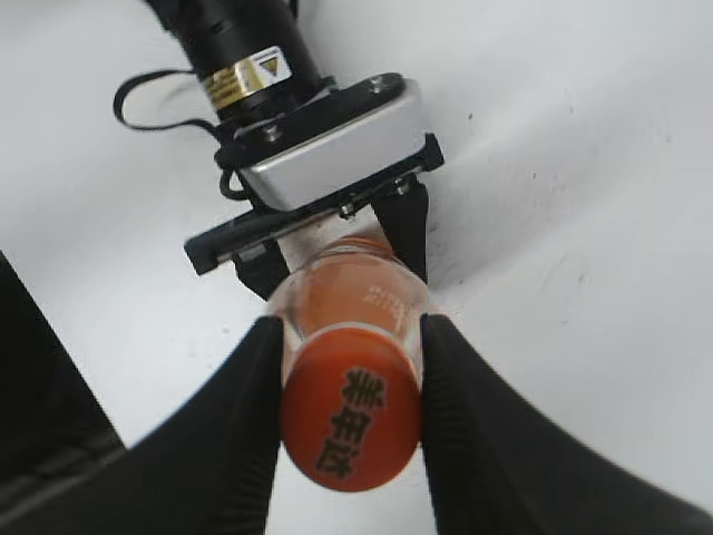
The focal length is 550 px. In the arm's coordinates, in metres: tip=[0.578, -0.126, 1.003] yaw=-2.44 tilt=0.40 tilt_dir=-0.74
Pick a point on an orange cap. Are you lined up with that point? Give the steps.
Orange cap: at (351, 407)
Where the gripper would land: (353, 361)
Error right in the image: about 0.000 m
Error up in the image: about -0.004 m
Image right, in the arm's axes = (cos(yaw), sin(yaw)) = (cos(-2.44), sin(-2.44)) = (-0.764, -0.645)
Image up, in the arm's axes = (-sin(yaw), cos(yaw)) = (0.645, -0.764)
Move = error right * image right + error up * image up = 0.000 * (-0.764, -0.645) + (-0.004) * (0.645, -0.764) = (-0.003, 0.003) m
Goal = tip + move = (0.578, -0.126) + (-0.003, 0.003) = (0.575, -0.123) m
Distance to move = sqrt((-0.003)^2 + 0.003^2) = 0.004 m
Lined up (within 0.02 m)? 0.004 < 0.02, so yes
